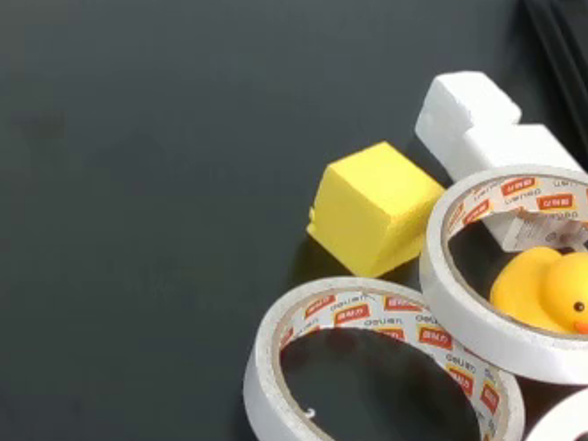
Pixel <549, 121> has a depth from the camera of 570 millimeters.
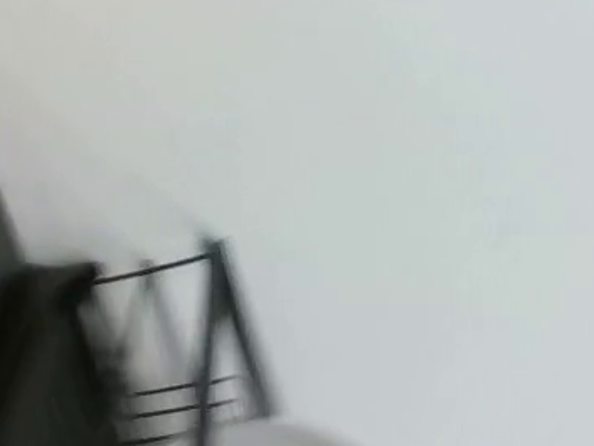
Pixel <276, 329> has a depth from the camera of 739 millimeters.
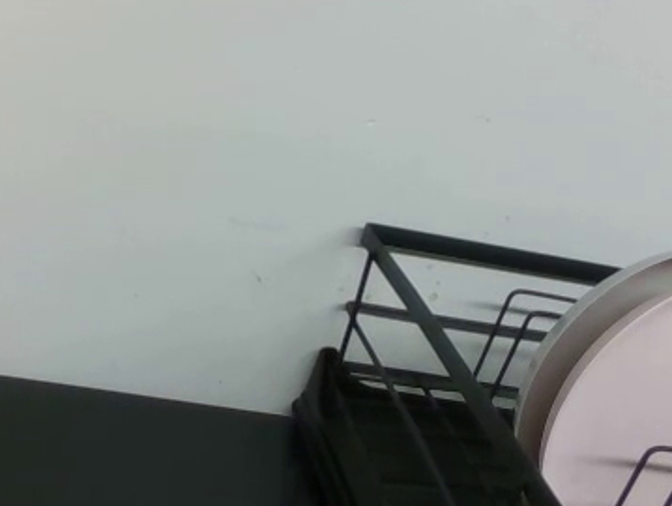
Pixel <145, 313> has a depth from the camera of 691 millimeters.
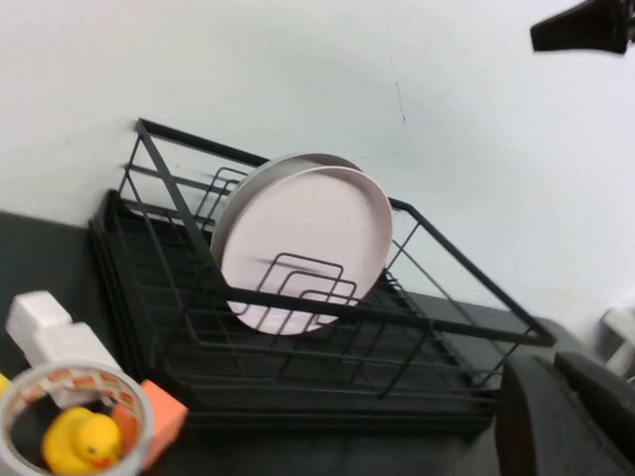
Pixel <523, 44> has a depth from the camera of 789 millimeters.
